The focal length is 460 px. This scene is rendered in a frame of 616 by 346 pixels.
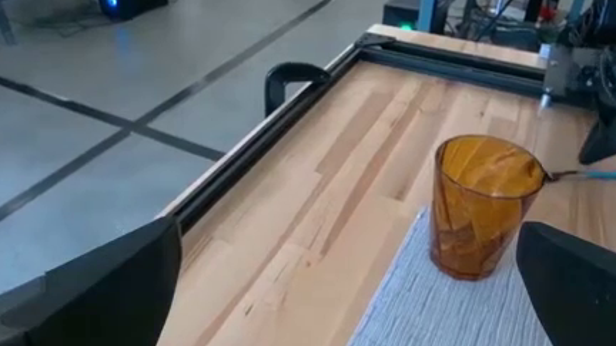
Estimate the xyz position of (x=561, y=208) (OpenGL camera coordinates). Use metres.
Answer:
(0.292, -0.041, -0.525)

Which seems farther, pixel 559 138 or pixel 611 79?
pixel 559 138

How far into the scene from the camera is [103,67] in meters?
2.848

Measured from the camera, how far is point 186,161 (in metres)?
2.097

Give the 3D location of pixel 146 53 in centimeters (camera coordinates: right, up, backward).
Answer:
(-105.3, 78.1, -300.9)

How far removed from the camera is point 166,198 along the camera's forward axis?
6.206 ft

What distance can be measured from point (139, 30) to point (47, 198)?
182.7 cm

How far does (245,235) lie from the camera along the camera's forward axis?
0.494 m

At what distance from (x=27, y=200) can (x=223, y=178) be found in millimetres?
1690

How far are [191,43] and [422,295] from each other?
3.028 metres

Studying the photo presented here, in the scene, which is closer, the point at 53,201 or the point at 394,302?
the point at 394,302

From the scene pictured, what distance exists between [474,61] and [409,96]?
166 mm

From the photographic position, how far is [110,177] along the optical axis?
2001 mm

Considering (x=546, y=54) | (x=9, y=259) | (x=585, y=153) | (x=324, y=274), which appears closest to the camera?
(x=324, y=274)

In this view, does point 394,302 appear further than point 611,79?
No

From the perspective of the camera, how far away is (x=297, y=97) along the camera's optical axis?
2.290ft

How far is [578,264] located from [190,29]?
11.663 ft

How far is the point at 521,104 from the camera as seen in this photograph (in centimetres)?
71.6

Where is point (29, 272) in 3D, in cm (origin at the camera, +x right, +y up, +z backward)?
(-95.2, -34.1, -159.0)

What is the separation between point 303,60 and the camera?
2.953 metres

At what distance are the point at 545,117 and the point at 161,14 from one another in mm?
3459

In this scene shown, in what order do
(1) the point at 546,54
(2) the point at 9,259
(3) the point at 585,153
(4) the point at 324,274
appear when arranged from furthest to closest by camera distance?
1. (2) the point at 9,259
2. (1) the point at 546,54
3. (3) the point at 585,153
4. (4) the point at 324,274

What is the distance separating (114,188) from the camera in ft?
6.365
